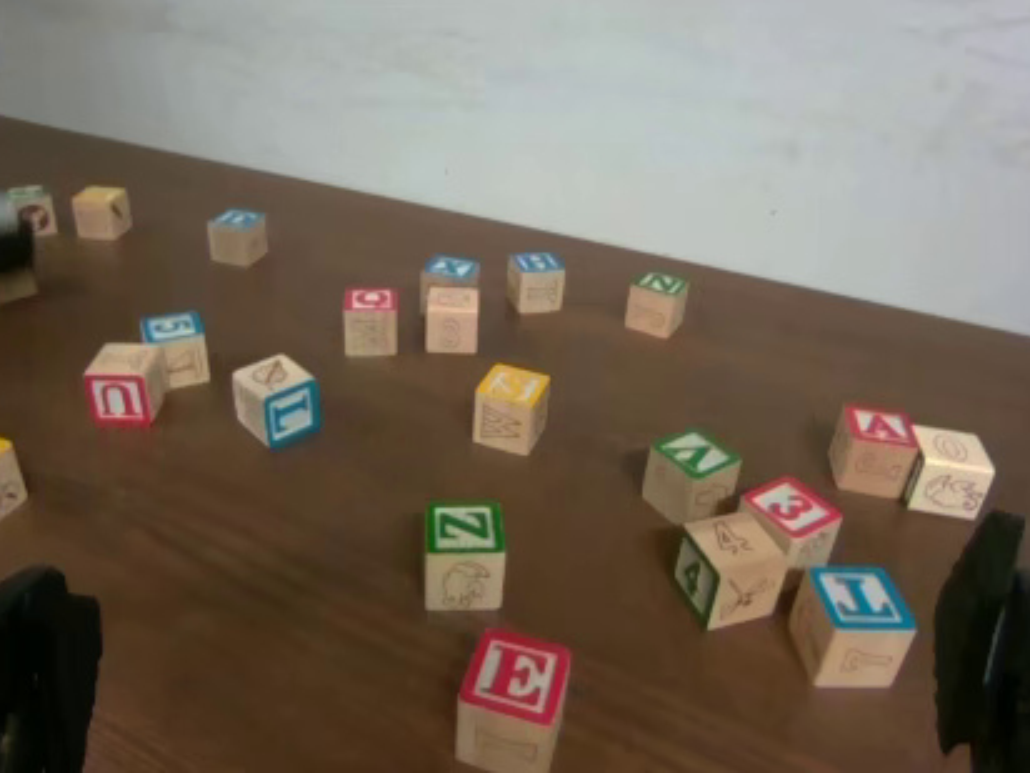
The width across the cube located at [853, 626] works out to 4.2 cm.
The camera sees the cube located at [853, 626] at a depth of 28.3 cm.
